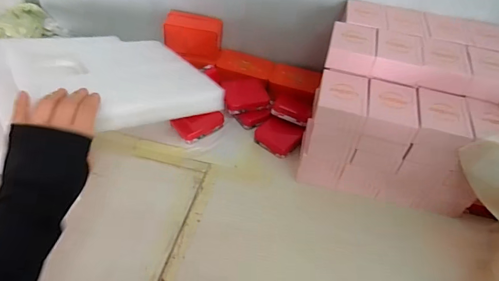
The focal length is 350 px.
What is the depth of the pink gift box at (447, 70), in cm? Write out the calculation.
Opposite edges: (443, 40), (443, 91)
True size ~ 7.6 cm
Apparent size = 91 - 40 = 51 px
Distance from the camera = focal length * true size / apparent size = 350 * 7.6 / 51 = 52.2 cm
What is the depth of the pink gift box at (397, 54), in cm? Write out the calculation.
Opposite edges: (402, 33), (395, 82)
True size ~ 7.6 cm
Apparent size = sqrt((402 - 395)**2 + (82 - 33)**2) = 49 px
Distance from the camera = focal length * true size / apparent size = 350 * 7.6 / 49 = 54.3 cm
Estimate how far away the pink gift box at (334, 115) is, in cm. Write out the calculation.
Opposite edges: (351, 74), (328, 159)
True size ~ 13.2 cm
Apparent size = sqrt((351 - 328)**2 + (159 - 74)**2) = 88 px
Distance from the camera = focal length * true size / apparent size = 350 * 13.2 / 88 = 52.5 cm
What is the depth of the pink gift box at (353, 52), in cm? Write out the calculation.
Opposite edges: (358, 25), (347, 72)
True size ~ 7.5 cm
Apparent size = sqrt((358 - 347)**2 + (72 - 25)**2) = 48 px
Distance from the camera = focal length * true size / apparent size = 350 * 7.5 / 48 = 54.7 cm
